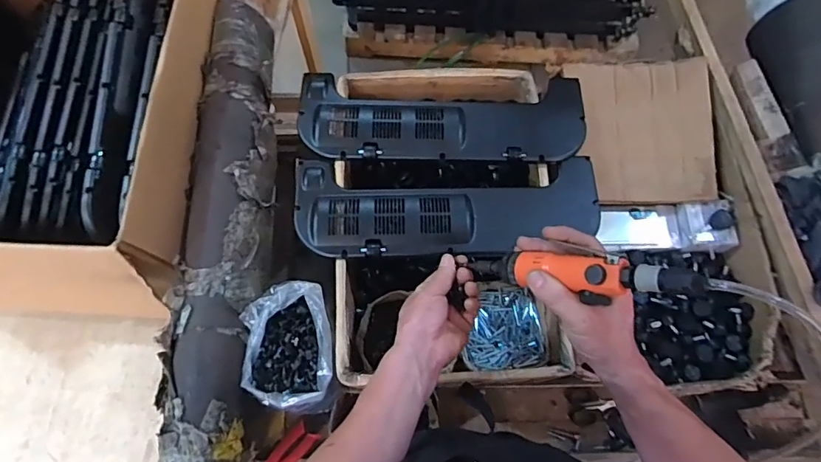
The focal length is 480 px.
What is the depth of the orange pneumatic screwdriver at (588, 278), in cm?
50.2
